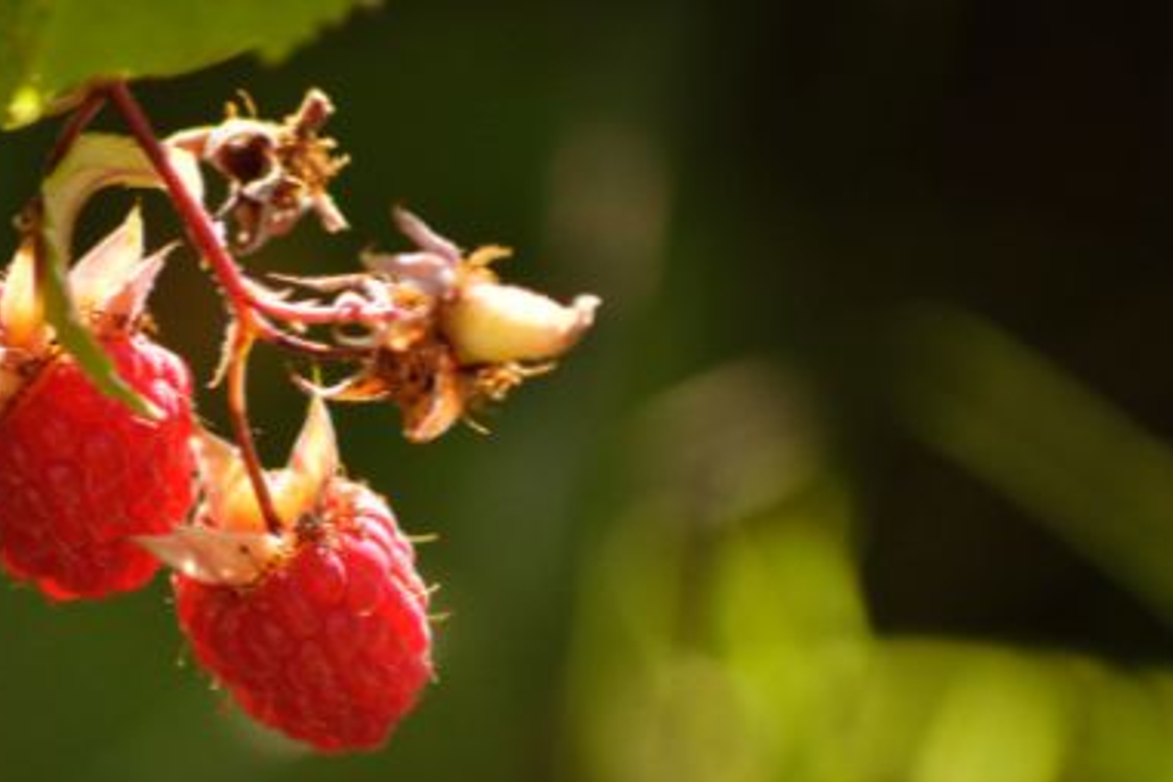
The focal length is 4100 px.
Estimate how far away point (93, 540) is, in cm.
27.0
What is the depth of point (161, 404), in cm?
27.6
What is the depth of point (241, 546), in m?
0.28
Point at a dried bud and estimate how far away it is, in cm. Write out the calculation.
Location: (451, 330)
Edges: (306, 386), (592, 321)
Apparent size = sqrt((592 - 306)**2 + (386 - 321)**2) = 293 px
Actual size ~ 1.9 cm
Depth = focal length * actual size / apparent size = 4100 * 1.9 / 293 = 26.6 cm
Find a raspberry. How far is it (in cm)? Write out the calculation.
Location: (60, 423)
Edges: (26, 247), (84, 595)
Apparent size = sqrt((84 - 26)**2 + (595 - 247)**2) = 353 px
Actual size ~ 2.4 cm
Depth = focal length * actual size / apparent size = 4100 * 2.4 / 353 = 27.9 cm
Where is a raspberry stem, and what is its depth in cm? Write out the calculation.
Location: (226, 284)
Edges: (118, 81), (281, 528)
Apparent size = sqrt((281 - 118)**2 + (528 - 81)**2) = 476 px
Actual size ~ 3.0 cm
Depth = focal length * actual size / apparent size = 4100 * 3.0 / 476 = 25.8 cm
